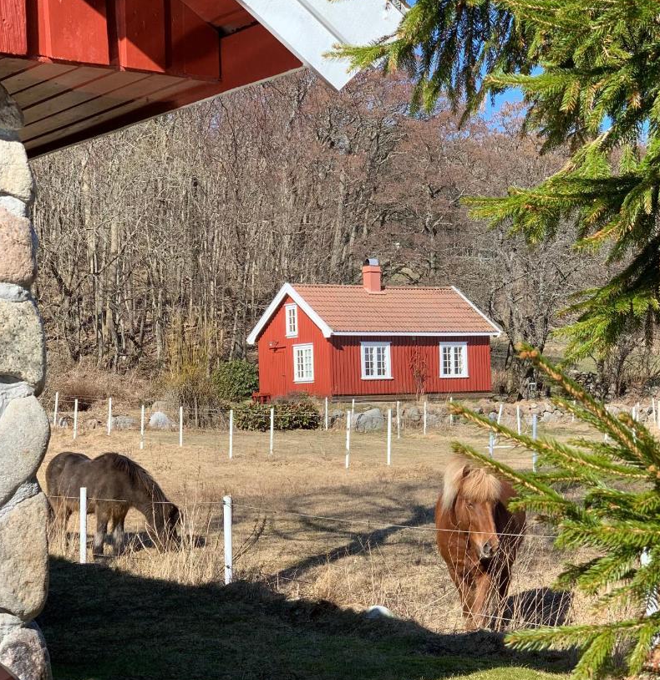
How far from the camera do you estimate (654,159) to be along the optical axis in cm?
369

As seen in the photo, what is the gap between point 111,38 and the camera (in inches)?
147

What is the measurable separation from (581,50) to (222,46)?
1.54m

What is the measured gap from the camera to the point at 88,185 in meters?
35.3

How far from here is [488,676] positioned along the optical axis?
17.7 ft

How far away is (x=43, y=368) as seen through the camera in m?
3.48

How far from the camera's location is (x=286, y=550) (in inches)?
427

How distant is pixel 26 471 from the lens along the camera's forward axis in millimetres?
3358

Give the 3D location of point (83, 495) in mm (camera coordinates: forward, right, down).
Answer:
(9899, -2585, 1637)

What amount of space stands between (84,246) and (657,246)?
33.4 m

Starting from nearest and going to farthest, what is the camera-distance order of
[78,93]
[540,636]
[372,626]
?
[540,636] → [78,93] → [372,626]

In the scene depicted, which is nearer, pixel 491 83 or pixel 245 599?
pixel 491 83

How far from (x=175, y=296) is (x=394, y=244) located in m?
11.5

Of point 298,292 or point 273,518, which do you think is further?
point 298,292

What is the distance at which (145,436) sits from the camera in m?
24.1

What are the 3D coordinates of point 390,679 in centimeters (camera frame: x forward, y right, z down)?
(525, 34, 190)

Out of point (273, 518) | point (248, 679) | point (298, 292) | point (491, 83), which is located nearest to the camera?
point (491, 83)

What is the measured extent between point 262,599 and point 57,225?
29.4m

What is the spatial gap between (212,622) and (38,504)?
355cm

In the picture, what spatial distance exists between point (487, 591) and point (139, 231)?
31490 mm

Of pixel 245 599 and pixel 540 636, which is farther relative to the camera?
pixel 245 599

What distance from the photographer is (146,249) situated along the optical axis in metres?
36.9

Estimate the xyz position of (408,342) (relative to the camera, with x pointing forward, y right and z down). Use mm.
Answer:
(35461, 2954, 79)
